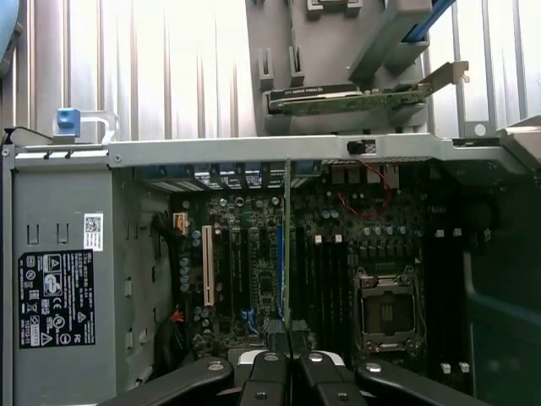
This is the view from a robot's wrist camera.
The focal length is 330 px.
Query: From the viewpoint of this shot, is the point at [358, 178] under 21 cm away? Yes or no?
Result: No
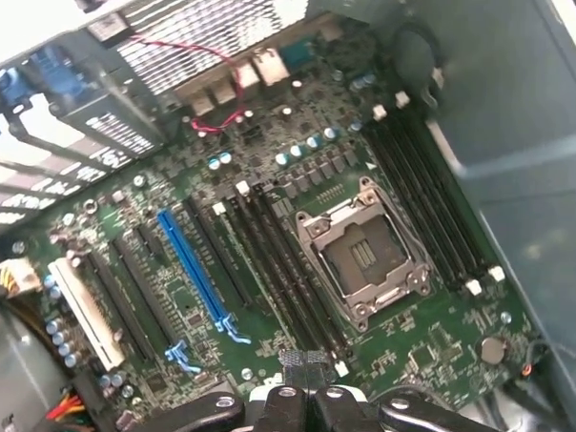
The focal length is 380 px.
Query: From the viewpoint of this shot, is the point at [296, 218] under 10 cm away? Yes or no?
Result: No
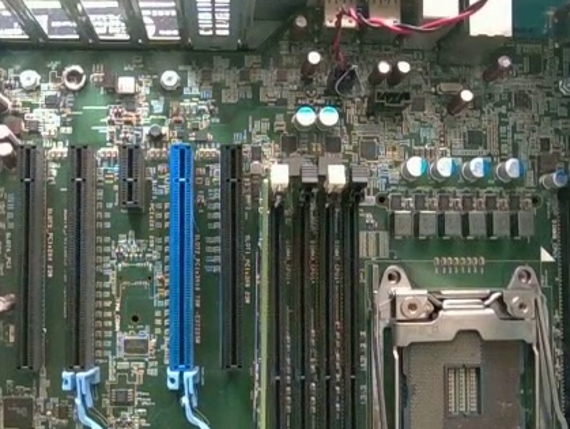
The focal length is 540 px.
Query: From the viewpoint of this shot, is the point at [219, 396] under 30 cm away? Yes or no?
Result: Yes
